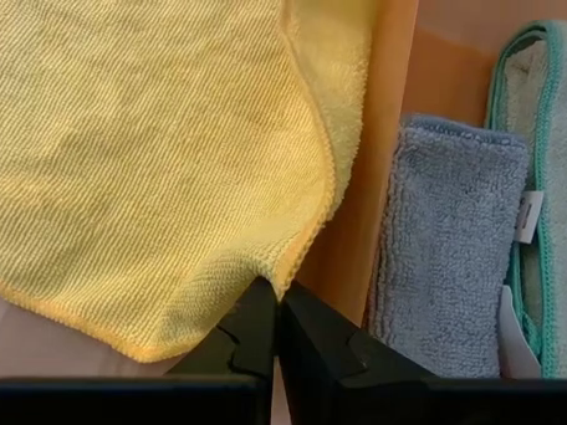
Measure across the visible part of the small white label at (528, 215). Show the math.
Physical size ≈ 2.3 cm
Edge pixels: (523, 243), (533, 191)
Size in the image = √((533 − 523)² + (243 − 191)²) = 53 px
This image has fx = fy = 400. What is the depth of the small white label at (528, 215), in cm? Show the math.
Depth = focal length × physical size ÷ size in the image = 400 × 2.3 ÷ 53 = 17.4 cm
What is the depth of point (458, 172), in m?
0.160
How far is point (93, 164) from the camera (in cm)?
17.4
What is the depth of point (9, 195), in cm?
16.6
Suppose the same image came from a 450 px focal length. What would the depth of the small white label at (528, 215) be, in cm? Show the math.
Depth = focal length × physical size ÷ size in the image = 450 × 2.3 ÷ 53 = 19.5 cm
